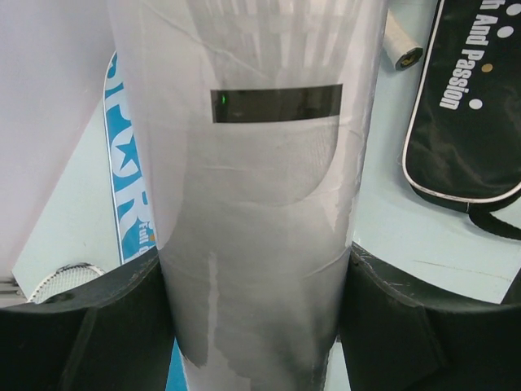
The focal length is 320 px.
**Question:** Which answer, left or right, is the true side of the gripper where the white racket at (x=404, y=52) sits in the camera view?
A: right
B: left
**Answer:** A

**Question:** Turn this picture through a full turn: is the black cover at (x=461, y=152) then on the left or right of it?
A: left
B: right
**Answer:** B

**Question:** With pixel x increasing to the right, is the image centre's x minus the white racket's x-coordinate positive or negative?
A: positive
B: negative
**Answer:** B

